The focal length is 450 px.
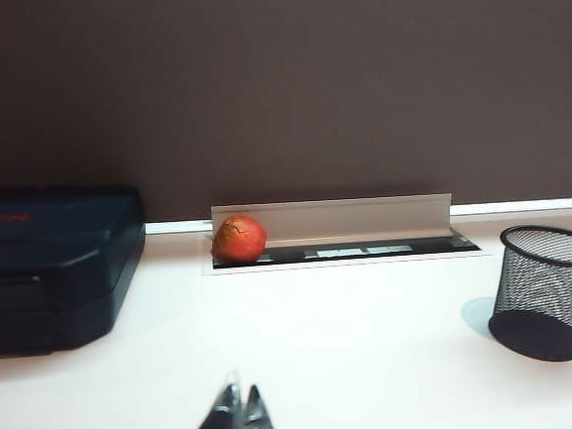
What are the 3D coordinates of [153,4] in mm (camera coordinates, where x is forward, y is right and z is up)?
(573, -167, 264)

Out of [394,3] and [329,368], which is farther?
[394,3]

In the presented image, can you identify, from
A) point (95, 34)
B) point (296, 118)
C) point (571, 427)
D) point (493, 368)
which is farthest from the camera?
point (296, 118)

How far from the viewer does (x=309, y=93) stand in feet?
2.10

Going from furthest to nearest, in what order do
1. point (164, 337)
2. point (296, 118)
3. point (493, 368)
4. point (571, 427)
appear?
1. point (296, 118)
2. point (164, 337)
3. point (493, 368)
4. point (571, 427)

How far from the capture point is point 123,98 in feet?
2.00

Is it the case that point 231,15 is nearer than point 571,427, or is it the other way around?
point 571,427

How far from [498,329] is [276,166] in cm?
37.2

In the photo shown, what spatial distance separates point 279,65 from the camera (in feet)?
2.04

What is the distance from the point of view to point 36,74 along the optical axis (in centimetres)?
58.4

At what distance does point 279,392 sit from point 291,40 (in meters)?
0.45

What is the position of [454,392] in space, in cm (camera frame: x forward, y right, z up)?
(36.6, 13.7, -14.6)

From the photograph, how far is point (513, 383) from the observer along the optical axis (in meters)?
0.38

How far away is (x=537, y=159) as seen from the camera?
2.399ft

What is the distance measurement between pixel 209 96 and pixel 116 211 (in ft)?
0.68

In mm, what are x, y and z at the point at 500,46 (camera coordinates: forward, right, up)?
(655, 307, 242)

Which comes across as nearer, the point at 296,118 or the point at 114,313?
the point at 114,313

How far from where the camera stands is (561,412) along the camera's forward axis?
1.132 feet

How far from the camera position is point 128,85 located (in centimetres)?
60.4

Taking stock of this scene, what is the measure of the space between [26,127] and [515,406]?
2.106 feet

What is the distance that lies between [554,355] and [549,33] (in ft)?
1.59

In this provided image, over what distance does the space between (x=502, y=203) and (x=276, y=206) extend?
1.271 ft

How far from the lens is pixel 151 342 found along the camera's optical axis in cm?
43.2
